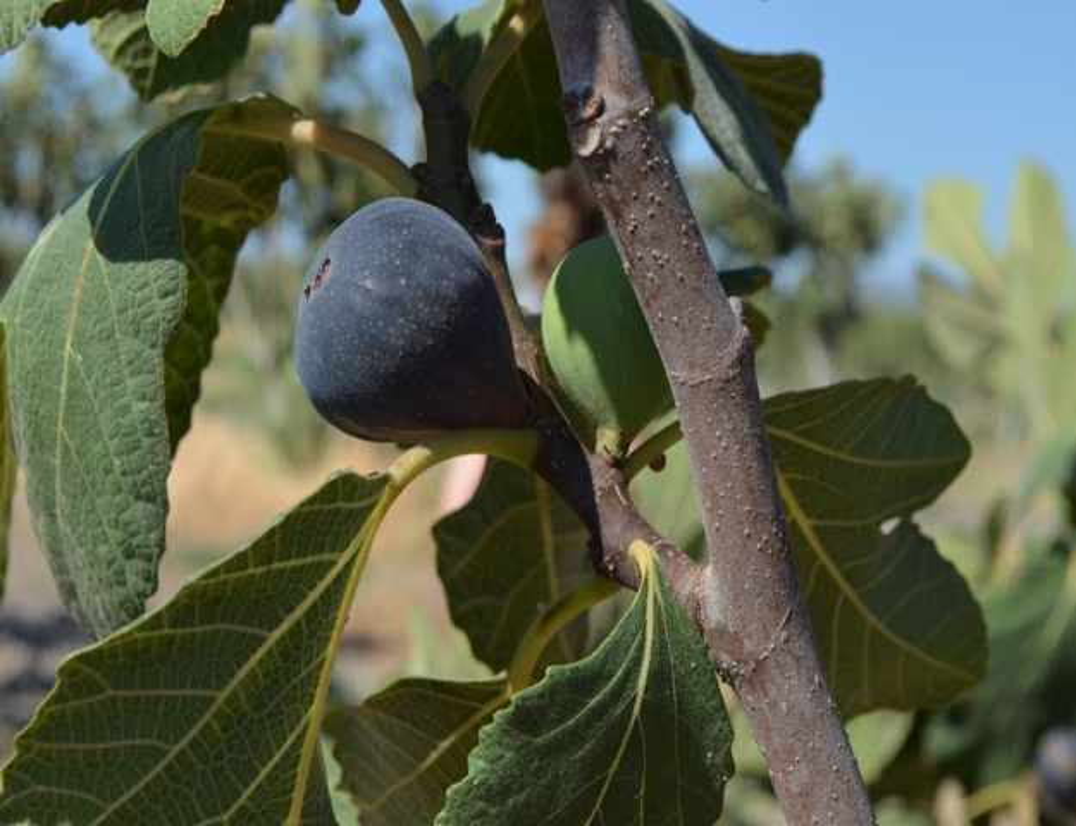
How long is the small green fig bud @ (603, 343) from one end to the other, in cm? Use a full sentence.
A ruler laid along the small green fig bud @ (603, 343) would read about 3.8 cm.
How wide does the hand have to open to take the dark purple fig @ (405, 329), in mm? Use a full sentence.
A grasp on the dark purple fig @ (405, 329) requires a jaw opening of about 43 mm.
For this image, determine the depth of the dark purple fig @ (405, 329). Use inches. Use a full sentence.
In this image, the depth of the dark purple fig @ (405, 329) is roughly 13.7 in.
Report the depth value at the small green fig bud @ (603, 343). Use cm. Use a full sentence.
The range from the camera to the small green fig bud @ (603, 343) is 36.1 cm.
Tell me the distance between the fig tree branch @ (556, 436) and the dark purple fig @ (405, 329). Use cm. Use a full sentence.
The 3D distance between the fig tree branch @ (556, 436) and the dark purple fig @ (405, 329) comes to 3.9 cm.
